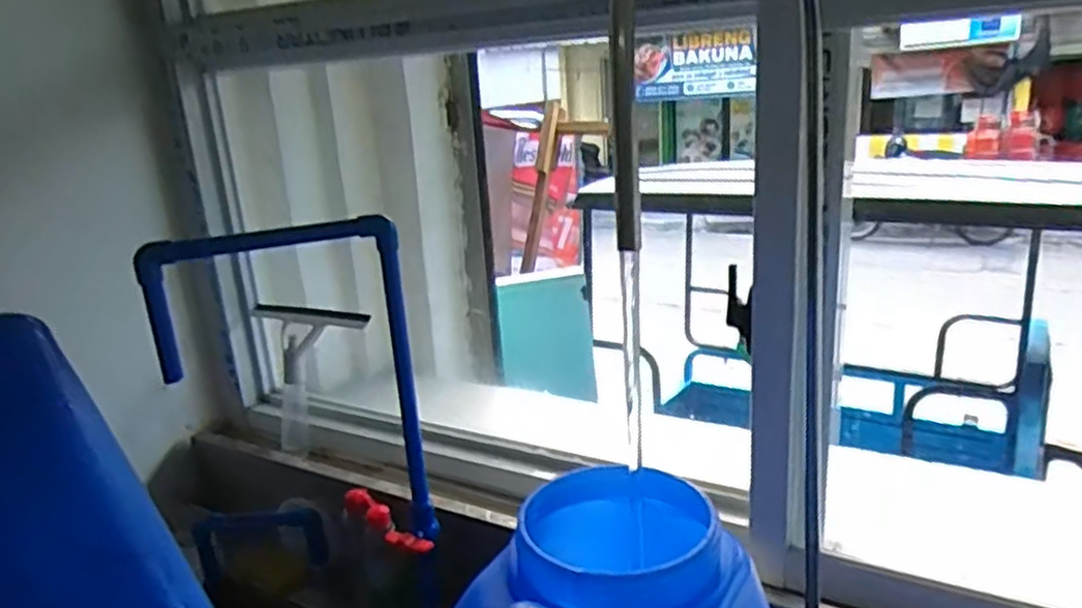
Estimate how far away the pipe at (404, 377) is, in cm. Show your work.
Edge pixels: (377, 215), (423, 539)
Real span ≈ 36.5 cm
Span in the image = √((423 − 377)² + (539 − 215)²) = 327 px
Focal length ≈ 750 px
Depth = focal length × real span / span in the image = 750 × 36.5 / 327 = 83.7 cm
